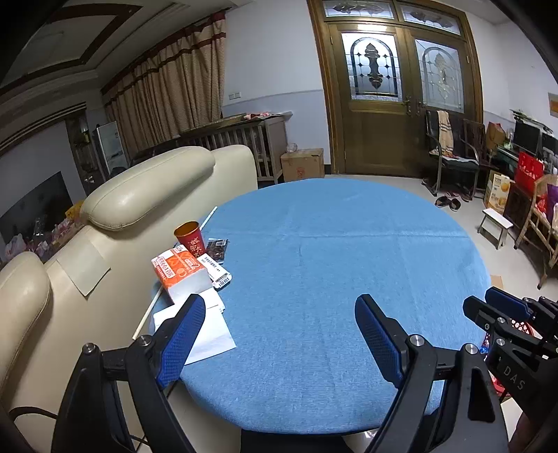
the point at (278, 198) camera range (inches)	30.2
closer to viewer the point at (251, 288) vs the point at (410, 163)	point at (251, 288)
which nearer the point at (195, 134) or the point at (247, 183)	point at (247, 183)
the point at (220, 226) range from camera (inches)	25.8
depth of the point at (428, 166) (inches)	88.7
